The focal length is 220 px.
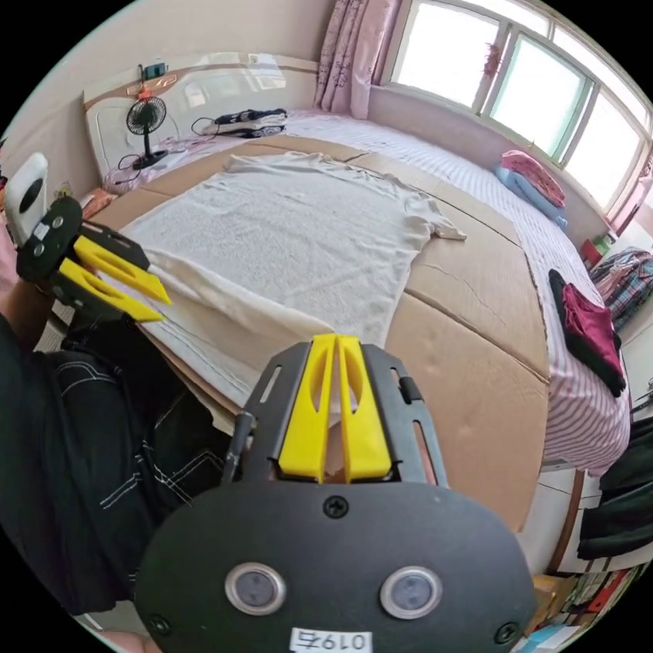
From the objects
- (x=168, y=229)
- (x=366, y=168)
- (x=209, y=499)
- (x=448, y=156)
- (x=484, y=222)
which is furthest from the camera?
(x=448, y=156)

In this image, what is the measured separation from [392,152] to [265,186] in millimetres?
948

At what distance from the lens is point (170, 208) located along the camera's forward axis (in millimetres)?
392

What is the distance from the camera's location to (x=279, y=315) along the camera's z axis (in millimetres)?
272

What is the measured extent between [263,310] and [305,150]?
0.799 metres

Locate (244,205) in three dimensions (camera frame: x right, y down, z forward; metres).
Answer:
(-0.171, -0.254, 0.404)

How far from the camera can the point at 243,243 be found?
0.340m

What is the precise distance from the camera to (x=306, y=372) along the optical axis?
92 mm

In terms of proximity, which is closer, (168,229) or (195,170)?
(168,229)

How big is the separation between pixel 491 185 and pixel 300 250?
1551mm

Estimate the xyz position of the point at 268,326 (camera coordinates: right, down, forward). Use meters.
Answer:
(-0.071, -0.001, 0.262)

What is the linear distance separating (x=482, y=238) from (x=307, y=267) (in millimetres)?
513

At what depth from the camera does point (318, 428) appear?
0.069 m

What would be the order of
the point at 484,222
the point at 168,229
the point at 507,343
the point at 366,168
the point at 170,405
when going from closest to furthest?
the point at 170,405, the point at 507,343, the point at 168,229, the point at 484,222, the point at 366,168

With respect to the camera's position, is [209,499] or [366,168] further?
[366,168]

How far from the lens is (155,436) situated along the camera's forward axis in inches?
7.94

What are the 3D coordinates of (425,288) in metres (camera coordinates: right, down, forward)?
(0.161, -0.064, 0.334)

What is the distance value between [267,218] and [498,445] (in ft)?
1.727

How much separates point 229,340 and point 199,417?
98 mm

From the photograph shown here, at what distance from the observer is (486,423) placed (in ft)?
0.734

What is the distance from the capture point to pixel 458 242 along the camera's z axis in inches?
17.50

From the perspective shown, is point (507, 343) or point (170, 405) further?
point (507, 343)

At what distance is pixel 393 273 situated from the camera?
0.329 metres
